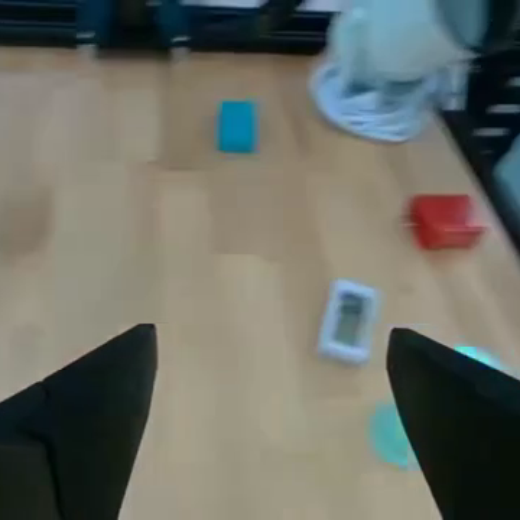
<question>To bring the teal block seen at (237, 123) toward the red block seen at (444, 221), should the gripper drag it rightward in the image?</question>
<answer>yes</answer>
<question>In the camera image, which one lacks the other on its right side: the red block seen at (444, 221) or the teal block seen at (237, 123)?</question>
<answer>the red block</answer>
<question>Suppose the image is cut down the middle and the two halves trade places. Would the white tag seen at (348, 318) then sit in the right-hand half?</question>
<answer>no</answer>
<question>If the screen darkens row by row starting at the top, which of the white tag seen at (348, 318) or the teal block seen at (237, 123) goes dark first?</question>
<answer>the teal block</answer>
